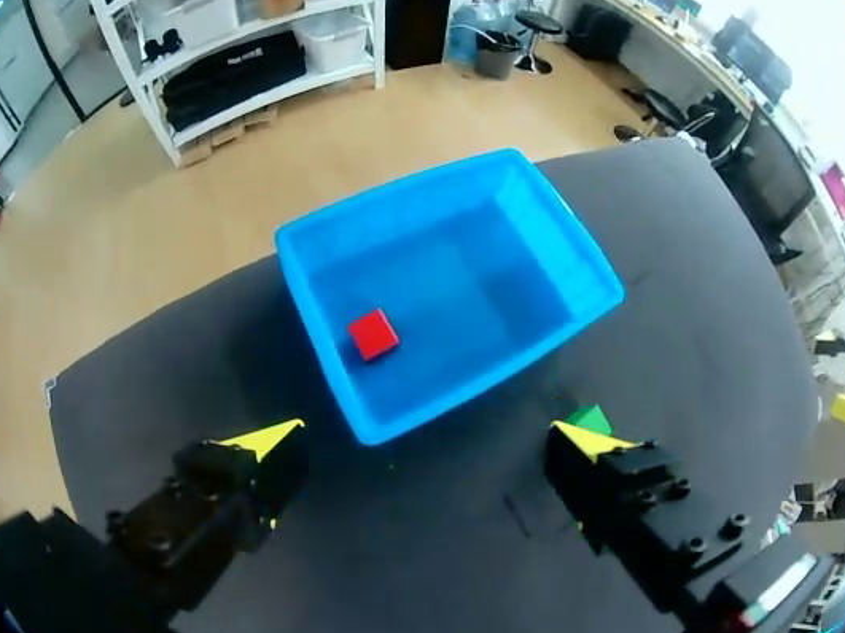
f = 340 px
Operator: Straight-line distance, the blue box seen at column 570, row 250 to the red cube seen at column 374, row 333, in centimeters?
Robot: 17.8
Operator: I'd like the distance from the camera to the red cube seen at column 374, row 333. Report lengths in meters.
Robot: 0.244
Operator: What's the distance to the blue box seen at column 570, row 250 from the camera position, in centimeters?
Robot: 26.9
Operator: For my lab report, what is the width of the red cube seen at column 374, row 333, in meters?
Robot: 0.029
